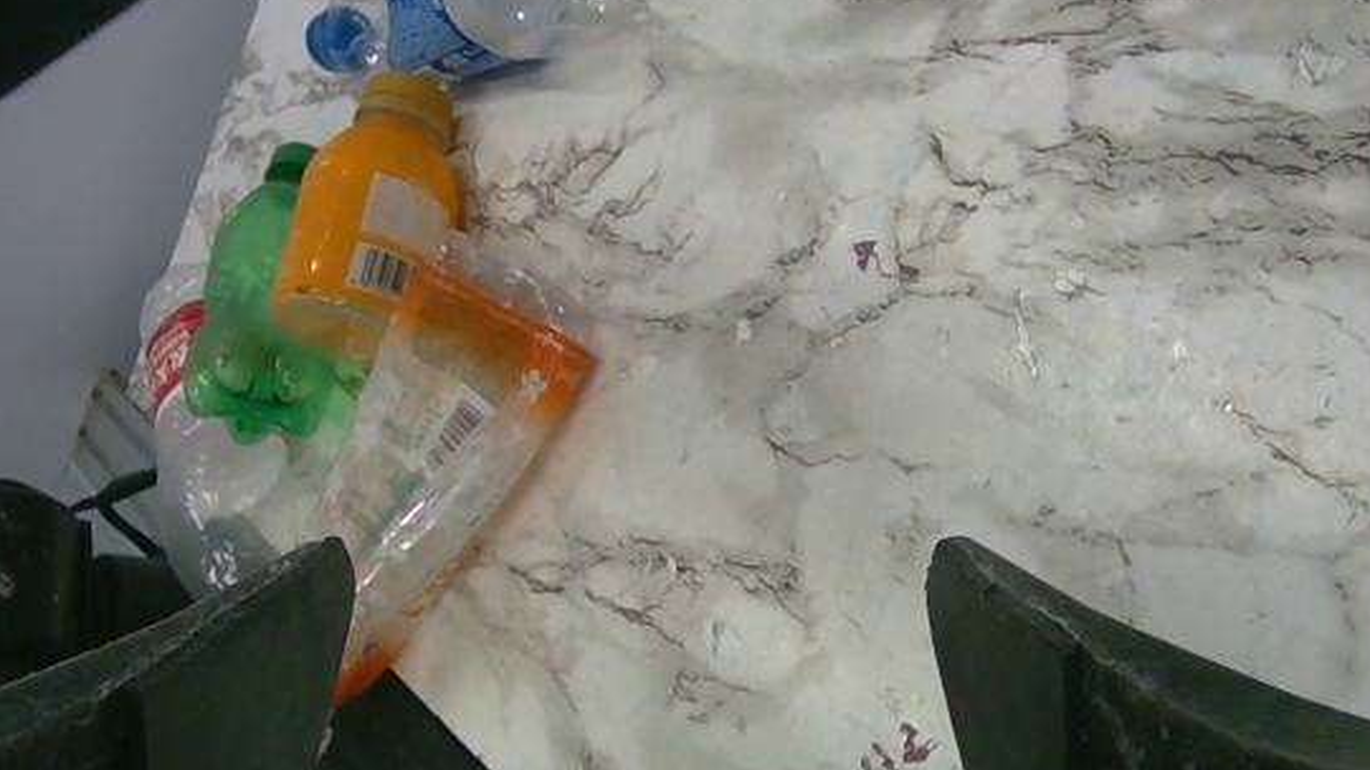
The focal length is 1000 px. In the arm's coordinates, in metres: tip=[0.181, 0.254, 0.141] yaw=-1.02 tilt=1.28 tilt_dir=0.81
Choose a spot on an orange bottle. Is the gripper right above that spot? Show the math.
Orange bottle: at (381, 188)
Going straight down, the gripper lands at: (997, 634)
Gap right in the picture ≈ -0.205 m
Gap up in the picture ≈ 0.186 m
Picture right, in the arm's axes = (cos(yaw), sin(yaw)) = (cos(-1.02), sin(-1.02)) = (0.523, -0.852)
Picture up, in the arm's axes = (-sin(yaw), cos(yaw)) = (0.852, 0.523)
Move = gap right × picture right + gap up × picture up = -0.205 × (0.523, -0.852) + 0.186 × (0.852, 0.523) = (0.051, 0.272) m
Target = tip + move = (0.181, 0.254) + (0.051, 0.272) = (0.232, 0.526) m
Length of the move = √(0.051² + 0.272²) = 0.277 m
Lined up (within 0.02 m)? 0.277 ≥ 0.02, so no
